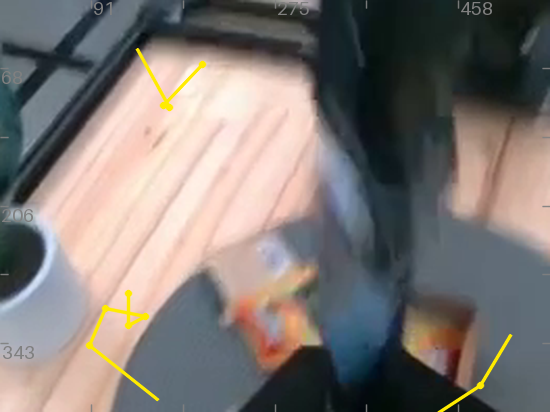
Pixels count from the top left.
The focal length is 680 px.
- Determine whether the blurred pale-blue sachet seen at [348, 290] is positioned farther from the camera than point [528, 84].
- no
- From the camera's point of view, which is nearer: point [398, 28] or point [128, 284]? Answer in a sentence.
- Weighing point [398, 28] against point [128, 284] for camera distance, the nearer is point [398, 28].
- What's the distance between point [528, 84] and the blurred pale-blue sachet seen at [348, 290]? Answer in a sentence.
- The Euclidean distance from point [528, 84] to the blurred pale-blue sachet seen at [348, 290] measures 575 millimetres.
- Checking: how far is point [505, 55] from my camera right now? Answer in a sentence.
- The camera is separated from point [505, 55] by 607 millimetres.
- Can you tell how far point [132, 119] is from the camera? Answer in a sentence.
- The distance between the camera and point [132, 119] comes out to 671 millimetres.
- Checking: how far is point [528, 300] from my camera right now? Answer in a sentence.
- In this image, the depth of point [528, 300] is roughly 488 millimetres.
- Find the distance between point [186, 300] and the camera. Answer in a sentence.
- The photo places point [186, 300] at a depth of 525 millimetres.
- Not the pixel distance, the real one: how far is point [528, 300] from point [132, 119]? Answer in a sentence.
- The straight-line distance between point [528, 300] and point [132, 119] is 404 millimetres.
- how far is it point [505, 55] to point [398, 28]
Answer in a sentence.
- The distance of point [505, 55] from point [398, 28] is about 579 millimetres.
